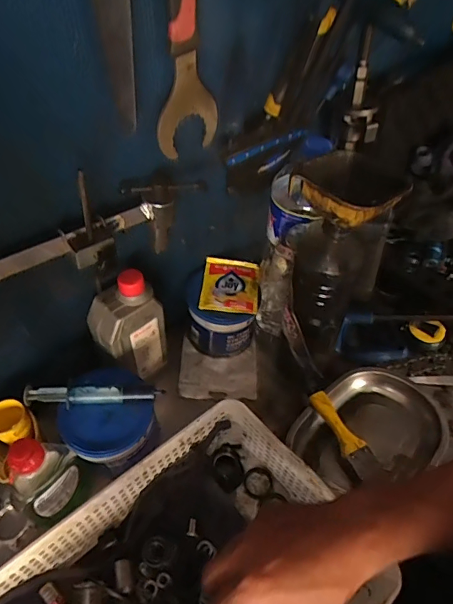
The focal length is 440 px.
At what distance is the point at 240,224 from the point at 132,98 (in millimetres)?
301

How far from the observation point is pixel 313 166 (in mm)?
446

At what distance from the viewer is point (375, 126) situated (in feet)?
1.941

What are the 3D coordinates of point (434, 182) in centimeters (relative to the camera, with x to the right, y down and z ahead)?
(33.7, -19.4, 71.2)

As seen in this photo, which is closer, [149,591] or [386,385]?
[149,591]

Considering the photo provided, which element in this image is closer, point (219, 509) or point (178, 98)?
point (178, 98)

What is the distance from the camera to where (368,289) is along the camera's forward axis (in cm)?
70.3

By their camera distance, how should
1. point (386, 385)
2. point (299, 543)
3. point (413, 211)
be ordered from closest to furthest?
point (299, 543) → point (386, 385) → point (413, 211)

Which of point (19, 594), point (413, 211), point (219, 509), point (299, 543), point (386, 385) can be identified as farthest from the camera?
point (413, 211)

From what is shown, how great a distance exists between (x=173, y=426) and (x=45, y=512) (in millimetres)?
181

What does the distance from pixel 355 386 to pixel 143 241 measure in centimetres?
35.2

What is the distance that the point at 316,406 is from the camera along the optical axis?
1.884 ft

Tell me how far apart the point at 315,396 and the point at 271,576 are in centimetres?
27.7

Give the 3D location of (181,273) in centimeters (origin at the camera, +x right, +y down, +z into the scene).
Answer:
(-6.1, -3.9, 60.1)

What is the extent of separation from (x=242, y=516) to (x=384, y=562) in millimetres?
199

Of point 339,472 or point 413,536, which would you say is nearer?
point 413,536

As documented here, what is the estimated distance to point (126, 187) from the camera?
1.518ft

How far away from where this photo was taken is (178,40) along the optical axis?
0.399 m

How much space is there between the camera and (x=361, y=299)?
726 mm

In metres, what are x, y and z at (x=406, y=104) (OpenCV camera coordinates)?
(0.268, -0.294, 0.654)

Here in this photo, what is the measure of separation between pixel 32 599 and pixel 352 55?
689 millimetres

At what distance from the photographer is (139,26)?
389 mm

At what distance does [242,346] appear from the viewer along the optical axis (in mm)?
650
